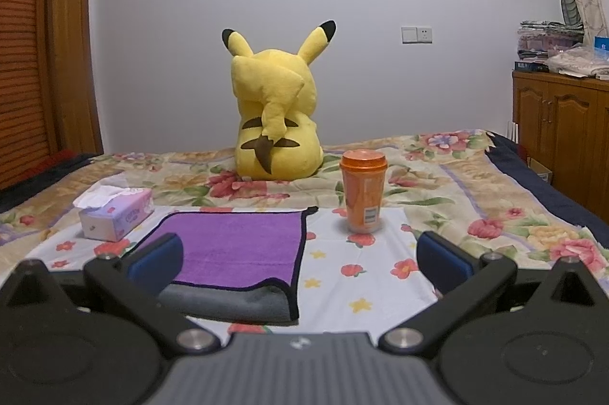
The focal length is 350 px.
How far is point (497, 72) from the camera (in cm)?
176.6
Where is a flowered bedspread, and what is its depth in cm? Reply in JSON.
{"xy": [444, 180], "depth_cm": 85.0}
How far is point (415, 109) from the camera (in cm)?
187.5
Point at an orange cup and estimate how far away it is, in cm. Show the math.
Pixel: (365, 167)
Opposite edges: (344, 191), (382, 191)
Apparent size = 382 - 344 = 38 px
Physical size ~ 6.5 cm
Depth = focal length * physical size / apparent size = 350 * 6.5 / 38 = 59.9 cm
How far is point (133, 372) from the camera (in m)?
0.043
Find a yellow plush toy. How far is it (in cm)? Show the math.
Pixel: (274, 88)
Opposite edges: (280, 50), (291, 179)
Apparent size = sqrt((291 - 280)**2 + (179 - 50)**2) = 129 px
Physical size ~ 35.3 cm
Depth = focal length * physical size / apparent size = 350 * 35.3 / 129 = 95.8 cm
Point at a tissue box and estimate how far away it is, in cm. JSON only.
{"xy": [112, 221], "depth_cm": 57.2}
